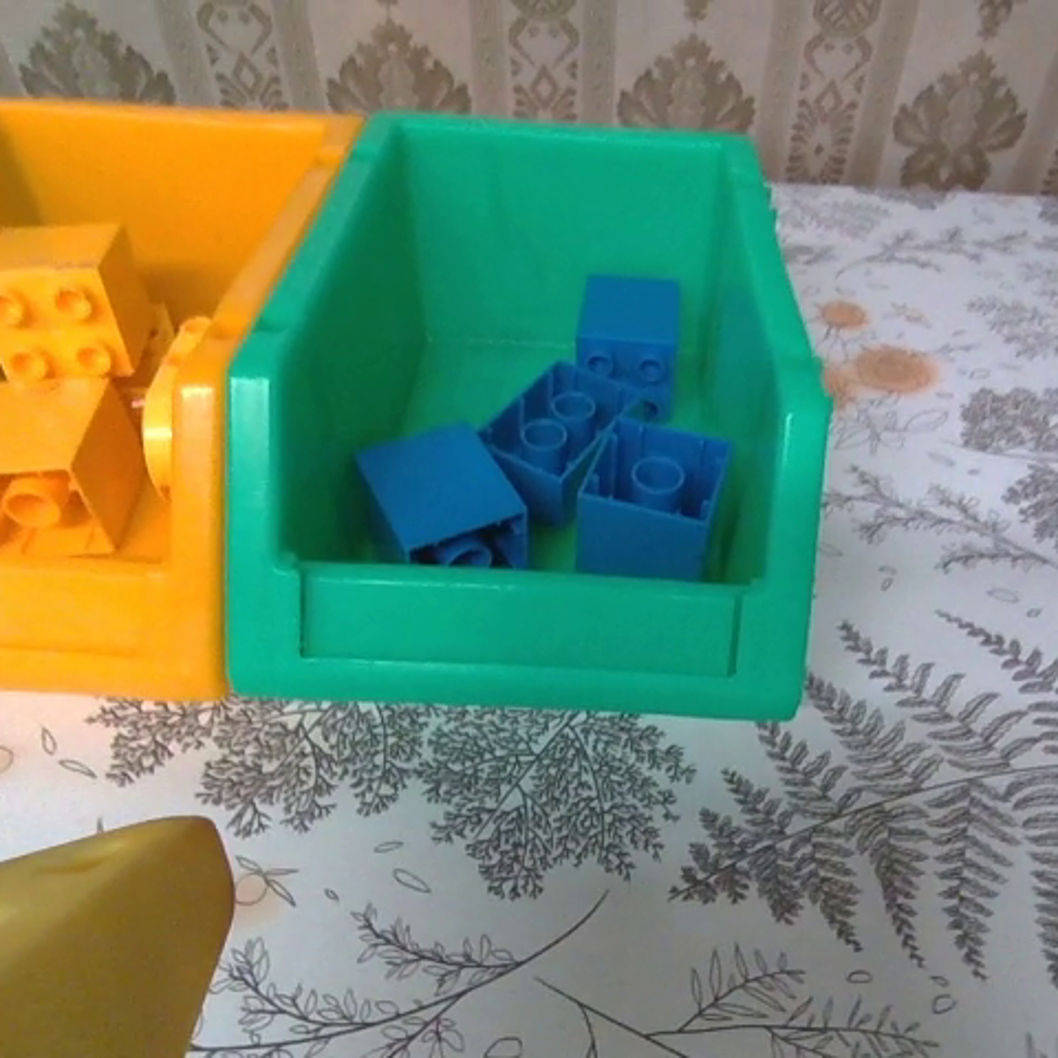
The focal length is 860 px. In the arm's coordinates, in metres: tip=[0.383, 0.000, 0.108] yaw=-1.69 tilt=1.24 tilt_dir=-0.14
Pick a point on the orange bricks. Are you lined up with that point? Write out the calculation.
Orange bricks: pixel (34, 395)
Spot straight below the gripper: below the image
Error right in the image ≈ -0.163 m
Error up in the image ≈ 0.149 m
Image right, in the arm's axes = (cos(yaw), sin(yaw)) = (cos(-1.69), sin(-1.69)) = (-0.119, -0.993)
Image up, in the arm's axes = (-sin(yaw), cos(yaw)) = (0.993, -0.119)
Move = error right · image right + error up · image up = -0.163 · (-0.119, -0.993) + 0.149 · (0.993, -0.119) = (0.167, 0.144) m
Target = tip + move = (0.383, 0.000) + (0.167, 0.144) = (0.550, 0.144) m
Distance to move = √(0.167² + 0.144²) = 0.221 m
Lined up (within 0.02 m)? 0.221 ≥ 0.02, so no
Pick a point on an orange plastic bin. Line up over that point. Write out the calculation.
Orange plastic bin: pixel (67, 642)
Spot straight below the gripper: below the image
Error right in the image ≈ -0.118 m
Error up in the image ≈ 0.069 m
Image right, in the arm's axes = (cos(yaw), sin(yaw)) = (cos(-1.69), sin(-1.69)) = (-0.119, -0.993)
Image up, in the arm's axes = (-sin(yaw), cos(yaw)) = (0.993, -0.119)
Move = error right · image right + error up · image up = -0.118 · (-0.119, -0.993) + 0.069 · (0.993, -0.119) = (0.083, 0.109) m
Target = tip + move = (0.383, 0.000) + (0.083, 0.109) = (0.466, 0.109) m
Distance to move = √(0.083² + 0.109²) = 0.137 m
Already lined up (within 0.02 m)? 0.137 ≥ 0.02, so no
